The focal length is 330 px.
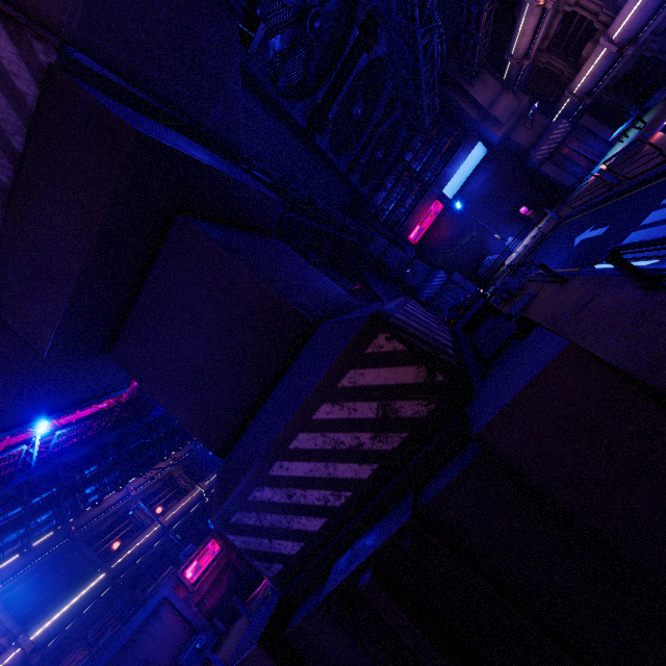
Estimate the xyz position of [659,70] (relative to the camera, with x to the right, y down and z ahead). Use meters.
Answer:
(17.48, -14.08, 17.84)

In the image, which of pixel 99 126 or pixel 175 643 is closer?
pixel 99 126

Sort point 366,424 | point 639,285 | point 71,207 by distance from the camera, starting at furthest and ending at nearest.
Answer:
point 639,285, point 71,207, point 366,424

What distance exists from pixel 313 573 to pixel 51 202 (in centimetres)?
438

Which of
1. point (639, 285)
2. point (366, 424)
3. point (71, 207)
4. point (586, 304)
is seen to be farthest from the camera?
point (586, 304)

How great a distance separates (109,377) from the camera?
6945mm

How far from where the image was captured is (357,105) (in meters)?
16.0

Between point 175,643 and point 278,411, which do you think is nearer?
point 278,411

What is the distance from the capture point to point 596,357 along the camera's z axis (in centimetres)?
334

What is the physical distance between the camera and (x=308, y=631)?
2740 millimetres

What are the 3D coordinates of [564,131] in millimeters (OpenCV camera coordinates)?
(16209, -14097, 23312)

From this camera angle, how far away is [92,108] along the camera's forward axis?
302 centimetres

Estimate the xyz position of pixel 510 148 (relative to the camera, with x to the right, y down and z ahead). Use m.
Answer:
(13.89, -14.47, 26.08)

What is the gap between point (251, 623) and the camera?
3357 mm

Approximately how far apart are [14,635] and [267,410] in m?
29.7

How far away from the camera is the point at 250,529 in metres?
3.24

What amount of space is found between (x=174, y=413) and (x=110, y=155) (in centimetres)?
268

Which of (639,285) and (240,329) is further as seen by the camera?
(639,285)

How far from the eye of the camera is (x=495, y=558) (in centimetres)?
217

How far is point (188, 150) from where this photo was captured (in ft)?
12.5

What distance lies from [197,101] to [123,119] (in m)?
1.95

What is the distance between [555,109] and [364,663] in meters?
32.6

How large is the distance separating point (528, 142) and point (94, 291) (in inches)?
1175
